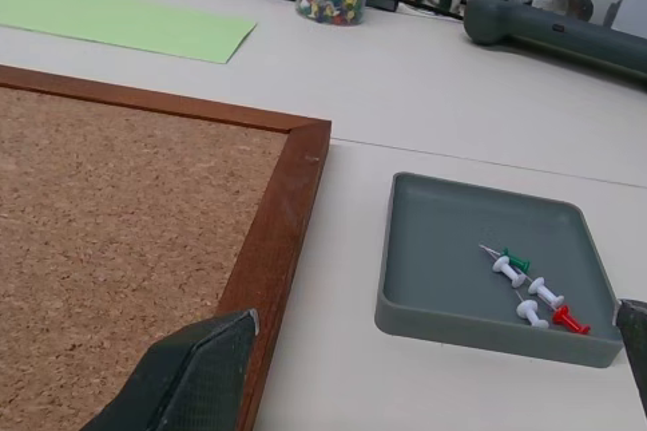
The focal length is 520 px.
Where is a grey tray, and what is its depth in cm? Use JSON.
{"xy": [420, 268], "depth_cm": 20.8}
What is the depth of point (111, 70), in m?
0.312
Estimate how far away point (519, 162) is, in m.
0.318
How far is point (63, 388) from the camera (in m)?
0.134
